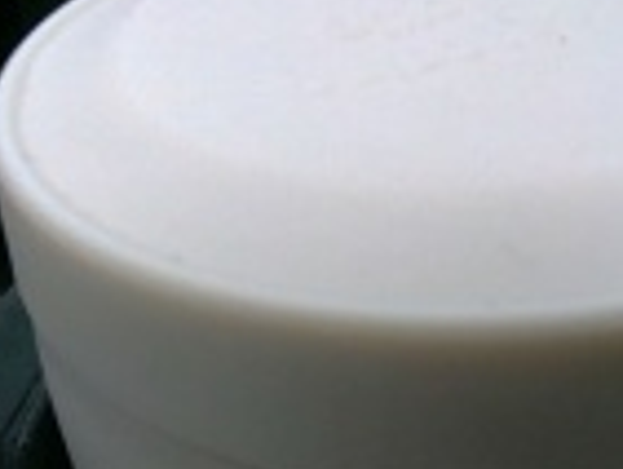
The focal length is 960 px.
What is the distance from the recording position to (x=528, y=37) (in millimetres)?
70

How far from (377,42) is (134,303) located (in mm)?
28

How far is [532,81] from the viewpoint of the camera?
0.213 feet

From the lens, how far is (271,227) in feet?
0.17

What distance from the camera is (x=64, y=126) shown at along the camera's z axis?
0.06 m

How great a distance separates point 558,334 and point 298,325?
0.043ft

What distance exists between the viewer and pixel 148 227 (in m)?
0.05

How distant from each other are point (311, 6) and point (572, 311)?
3.5cm

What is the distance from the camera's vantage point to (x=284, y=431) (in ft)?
0.17

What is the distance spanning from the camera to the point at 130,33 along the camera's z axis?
71 millimetres

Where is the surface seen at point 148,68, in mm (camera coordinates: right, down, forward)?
(-11, -12, 67)

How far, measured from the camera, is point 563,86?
64 millimetres

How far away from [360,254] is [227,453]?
0.54 inches

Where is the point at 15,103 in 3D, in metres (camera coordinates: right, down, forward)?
(-0.020, -0.009, 0.064)

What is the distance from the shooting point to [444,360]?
0.159 feet

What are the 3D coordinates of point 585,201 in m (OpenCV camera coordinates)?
(0.016, -0.002, 0.055)
